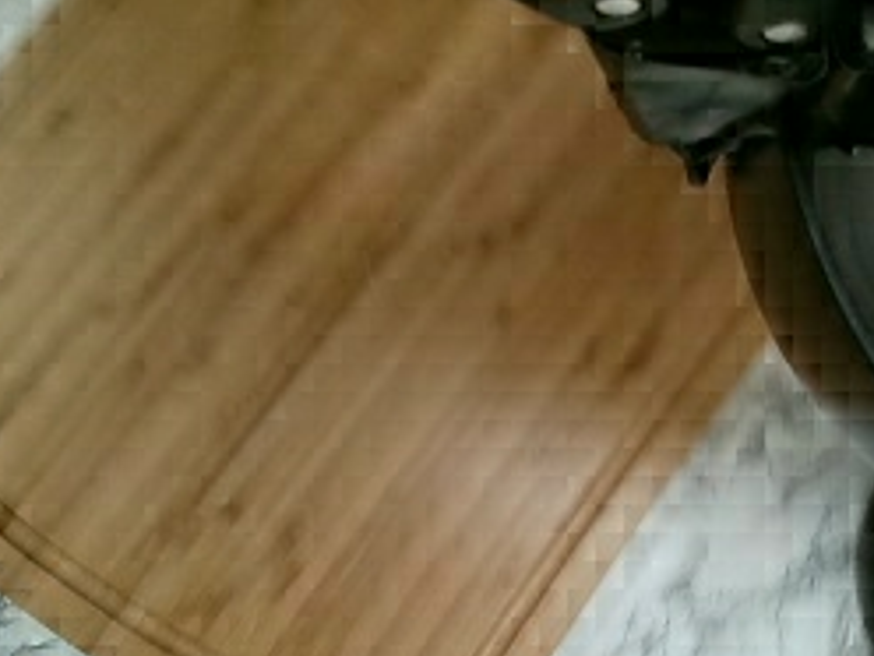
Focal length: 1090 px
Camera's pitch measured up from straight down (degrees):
8°
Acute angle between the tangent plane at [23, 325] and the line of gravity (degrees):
88°
